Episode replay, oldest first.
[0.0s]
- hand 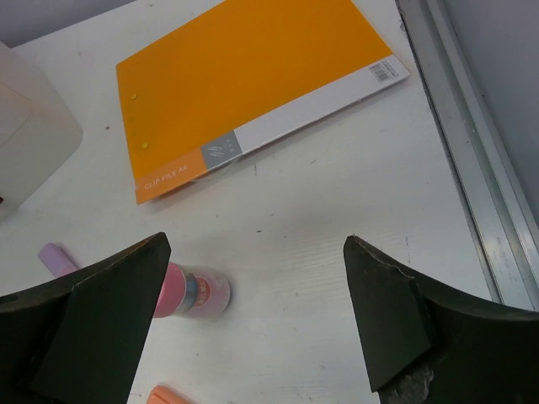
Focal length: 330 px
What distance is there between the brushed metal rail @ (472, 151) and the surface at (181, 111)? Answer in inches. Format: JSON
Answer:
{"estimate_in": 12.4}
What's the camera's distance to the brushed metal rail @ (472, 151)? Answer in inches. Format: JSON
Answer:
{"estimate_in": 12.2}
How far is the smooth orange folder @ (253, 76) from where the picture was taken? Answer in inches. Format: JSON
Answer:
{"estimate_in": 15.0}
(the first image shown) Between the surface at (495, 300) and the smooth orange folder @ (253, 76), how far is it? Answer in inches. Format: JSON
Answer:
{"estimate_in": 12.8}
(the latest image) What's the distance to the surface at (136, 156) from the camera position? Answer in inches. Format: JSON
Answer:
{"estimate_in": 15.2}
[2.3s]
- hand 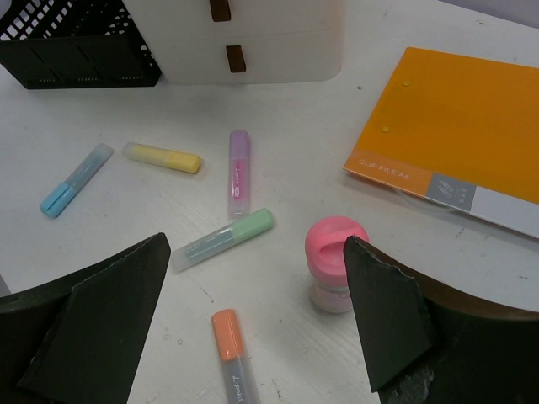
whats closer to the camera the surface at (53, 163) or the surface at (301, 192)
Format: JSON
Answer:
{"estimate": "surface at (301, 192)"}
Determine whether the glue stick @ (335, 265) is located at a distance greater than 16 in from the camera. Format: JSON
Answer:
{"estimate": false}
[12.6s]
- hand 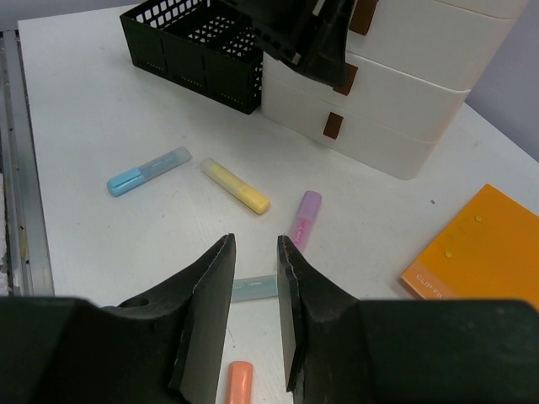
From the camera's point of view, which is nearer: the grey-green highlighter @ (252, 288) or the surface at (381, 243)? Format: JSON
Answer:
{"estimate": "grey-green highlighter @ (252, 288)"}
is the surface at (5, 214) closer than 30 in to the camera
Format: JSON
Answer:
{"estimate": true}
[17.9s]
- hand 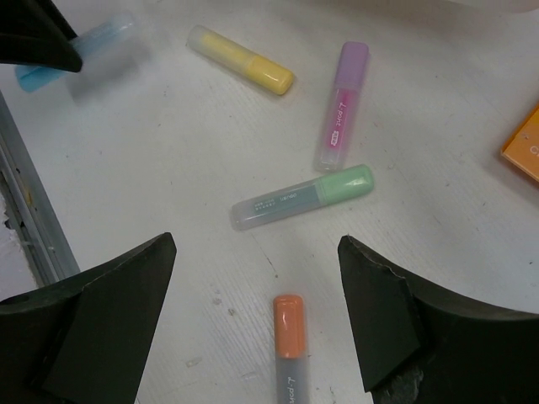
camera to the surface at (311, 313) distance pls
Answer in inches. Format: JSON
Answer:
{"estimate_in": 10.4}
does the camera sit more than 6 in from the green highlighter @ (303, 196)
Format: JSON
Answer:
{"estimate": true}
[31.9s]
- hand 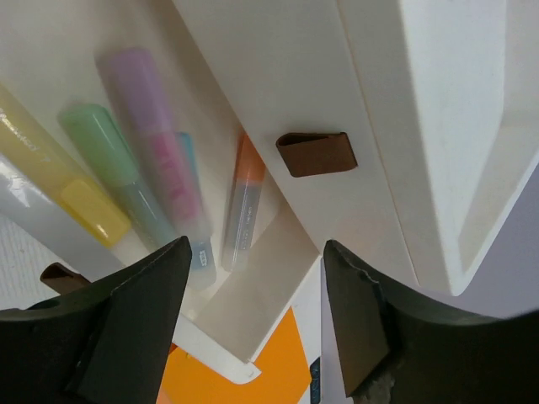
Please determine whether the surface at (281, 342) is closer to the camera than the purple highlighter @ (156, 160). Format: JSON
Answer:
{"estimate": false}
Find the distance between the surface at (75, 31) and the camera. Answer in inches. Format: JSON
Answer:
{"estimate_in": 6.7}
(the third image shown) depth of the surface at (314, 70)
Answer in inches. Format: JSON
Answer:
{"estimate_in": 13.1}
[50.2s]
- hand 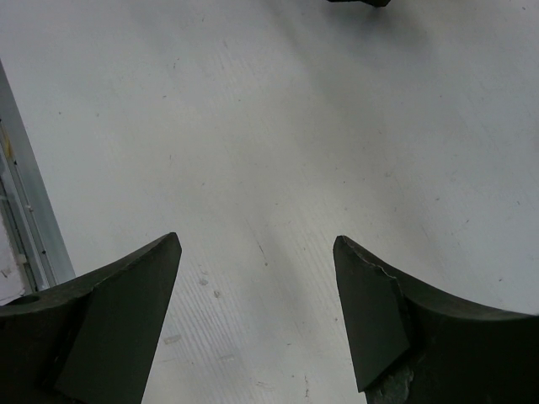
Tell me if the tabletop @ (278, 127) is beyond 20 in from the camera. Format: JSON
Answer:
{"estimate": false}
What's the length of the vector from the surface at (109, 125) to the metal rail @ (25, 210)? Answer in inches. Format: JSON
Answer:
{"estimate_in": 4.3}
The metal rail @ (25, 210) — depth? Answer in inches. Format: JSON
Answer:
{"estimate_in": 11.9}
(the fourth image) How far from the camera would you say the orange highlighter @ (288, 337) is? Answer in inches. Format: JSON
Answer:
{"estimate_in": 9.8}
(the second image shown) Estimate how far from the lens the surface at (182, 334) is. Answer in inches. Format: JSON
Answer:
{"estimate_in": 12.7}
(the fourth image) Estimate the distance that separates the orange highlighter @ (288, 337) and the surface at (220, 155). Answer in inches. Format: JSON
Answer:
{"estimate_in": 6.6}
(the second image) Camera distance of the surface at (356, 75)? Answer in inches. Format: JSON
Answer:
{"estimate_in": 17.8}
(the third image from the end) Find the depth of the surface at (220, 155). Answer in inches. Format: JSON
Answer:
{"estimate_in": 12.0}
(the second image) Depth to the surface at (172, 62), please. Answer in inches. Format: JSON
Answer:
{"estimate_in": 18.4}
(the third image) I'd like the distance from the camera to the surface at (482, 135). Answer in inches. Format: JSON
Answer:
{"estimate_in": 21.7}
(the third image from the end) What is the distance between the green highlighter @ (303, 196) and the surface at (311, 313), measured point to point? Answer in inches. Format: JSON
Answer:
{"estimate_in": 3.7}
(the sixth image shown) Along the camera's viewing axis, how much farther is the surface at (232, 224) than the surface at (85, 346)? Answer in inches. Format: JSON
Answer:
{"estimate_in": 8.4}
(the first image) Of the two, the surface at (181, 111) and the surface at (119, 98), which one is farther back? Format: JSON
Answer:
{"estimate": "surface at (119, 98)"}
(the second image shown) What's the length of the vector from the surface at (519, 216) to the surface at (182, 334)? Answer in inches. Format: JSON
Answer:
{"estimate_in": 13.3}
